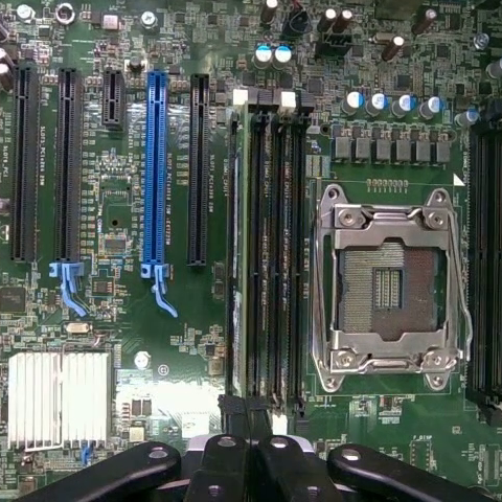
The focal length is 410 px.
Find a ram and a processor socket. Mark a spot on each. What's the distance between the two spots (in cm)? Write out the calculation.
Ram: pixel (244, 261), depth ~ 17.9 cm
Processor socket: pixel (387, 282), depth ~ 20.9 cm
Offset across the image ~ 7.5 cm
Depth offset = 20.9 - 17.9 = 3.0 cm
Total distance = sqrt(offset across the image**2 + depth offset**2) = sqrt(7.5**2 + 3.0**2) = 8.1 cm
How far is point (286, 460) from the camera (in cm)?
9.9
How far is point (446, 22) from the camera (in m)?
0.215
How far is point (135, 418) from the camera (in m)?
0.202
